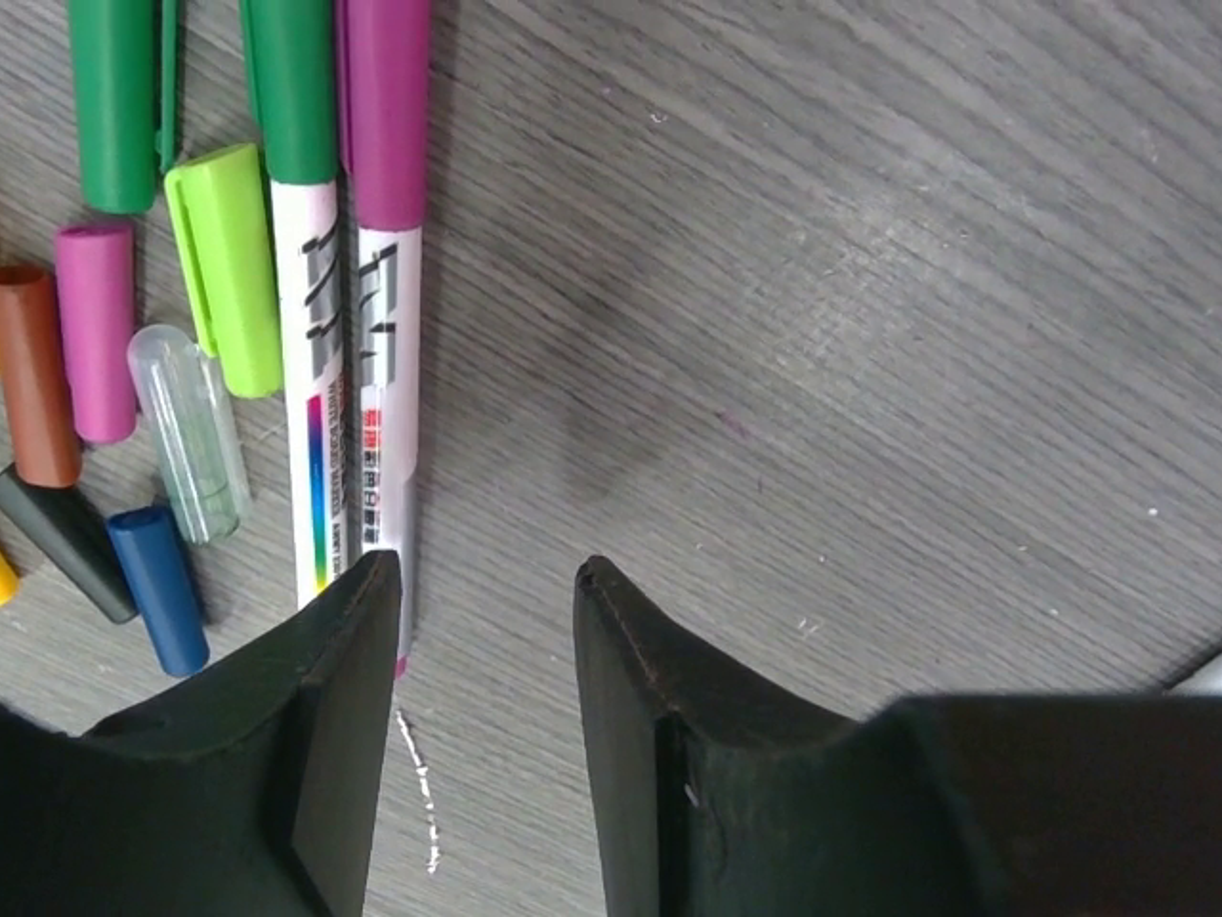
Using depth, how far is the pen located at (369, 48) from the green cap located at (212, 186), in meters? Roughly is fine.
approx. 0.03 m
What's the end-to-end length of the green cap located at (212, 186), in meters? Roughly is fine.
approx. 0.04 m
What's the z-distance of the green cap located at (212, 186) from the camera, in meters? Roughly is fine.
approx. 0.13 m
